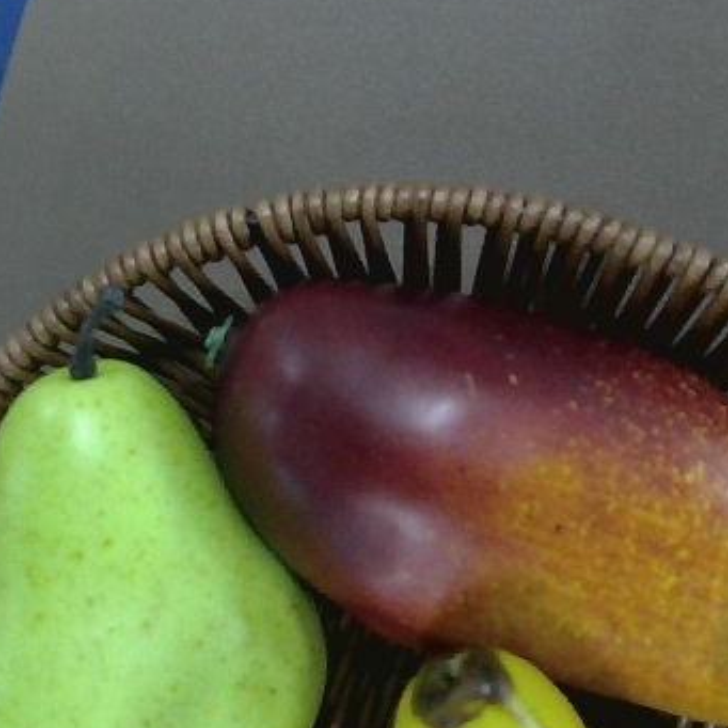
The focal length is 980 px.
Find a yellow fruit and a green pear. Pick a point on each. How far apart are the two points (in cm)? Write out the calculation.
Yellow fruit: at (483, 722), depth: about 14.4 cm
Green pear: at (118, 639), depth: about 16.1 cm
Difference in the image plane: about 5.7 cm
Depth difference = 16.1 - 14.4 = 1.7 cm
Straight-line distance = sqrt(difference in the image plane^2 + depth difference^2) = sqrt(5.7^2 + 1.7^2) = 5.9 cm
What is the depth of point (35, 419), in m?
0.170
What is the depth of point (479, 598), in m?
0.159
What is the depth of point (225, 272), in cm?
20.6
